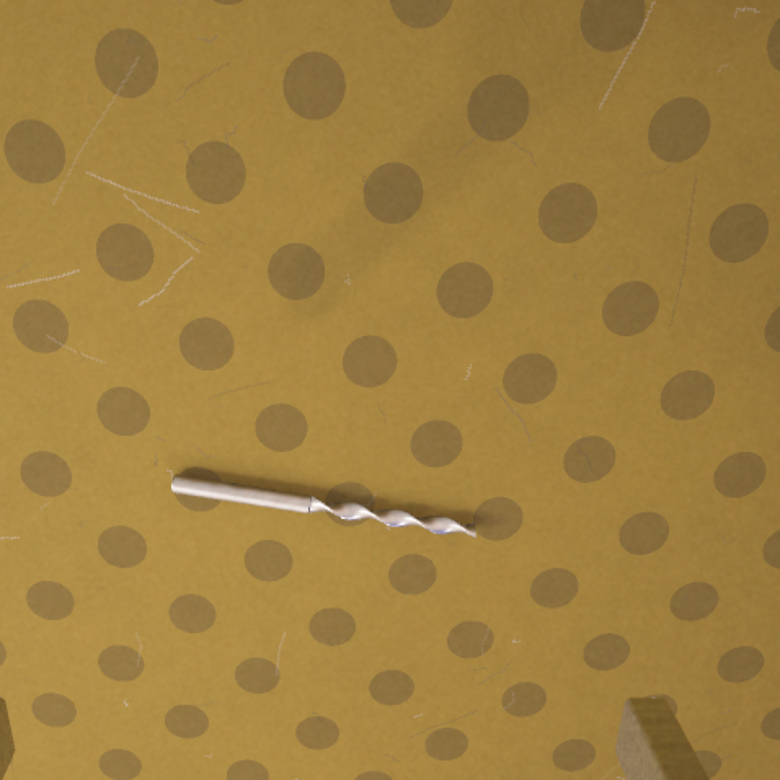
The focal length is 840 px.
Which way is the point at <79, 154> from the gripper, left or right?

Left

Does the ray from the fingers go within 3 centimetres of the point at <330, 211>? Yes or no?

No

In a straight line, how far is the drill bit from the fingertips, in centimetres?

~6.9 centimetres

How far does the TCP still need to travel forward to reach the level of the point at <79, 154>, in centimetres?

~7.3 centimetres

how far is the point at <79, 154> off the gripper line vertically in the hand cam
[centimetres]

6.6 centimetres up

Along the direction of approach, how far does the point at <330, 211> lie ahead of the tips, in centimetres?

~7.3 centimetres

